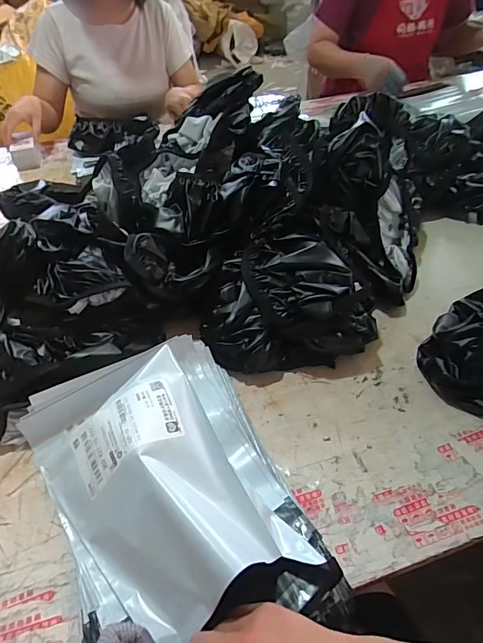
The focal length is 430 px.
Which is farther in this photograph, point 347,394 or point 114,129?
point 114,129

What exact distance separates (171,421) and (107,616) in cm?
17.7

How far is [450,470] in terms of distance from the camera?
1.610 feet

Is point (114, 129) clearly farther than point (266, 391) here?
Yes

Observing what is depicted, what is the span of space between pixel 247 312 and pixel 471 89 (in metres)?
1.20

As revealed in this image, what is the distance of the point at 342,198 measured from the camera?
27.09 inches

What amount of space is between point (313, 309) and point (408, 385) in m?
0.16

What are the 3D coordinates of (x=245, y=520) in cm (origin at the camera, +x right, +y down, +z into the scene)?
(0.3, 18.5, 40.1)

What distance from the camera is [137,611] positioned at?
381mm

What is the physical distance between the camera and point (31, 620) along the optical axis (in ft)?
1.32

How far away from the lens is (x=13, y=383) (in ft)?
1.72

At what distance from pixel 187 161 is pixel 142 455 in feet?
1.80

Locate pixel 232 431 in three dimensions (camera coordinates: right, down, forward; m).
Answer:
(-0.010, 0.129, 0.505)

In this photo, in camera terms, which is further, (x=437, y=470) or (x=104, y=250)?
(x=104, y=250)

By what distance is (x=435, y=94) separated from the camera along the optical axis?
1.29 meters

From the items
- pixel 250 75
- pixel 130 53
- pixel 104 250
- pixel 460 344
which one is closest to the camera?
pixel 460 344

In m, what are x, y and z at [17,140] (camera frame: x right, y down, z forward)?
(-0.556, -0.450, 1.072)

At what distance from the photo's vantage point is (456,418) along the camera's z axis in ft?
1.75

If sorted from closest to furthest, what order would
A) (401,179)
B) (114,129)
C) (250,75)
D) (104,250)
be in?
(104,250) < (401,179) < (250,75) < (114,129)

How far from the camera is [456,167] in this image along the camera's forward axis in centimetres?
82.9

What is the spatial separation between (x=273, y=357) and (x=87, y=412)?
0.24 metres

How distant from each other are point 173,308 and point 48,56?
1030 millimetres

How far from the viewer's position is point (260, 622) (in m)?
0.34
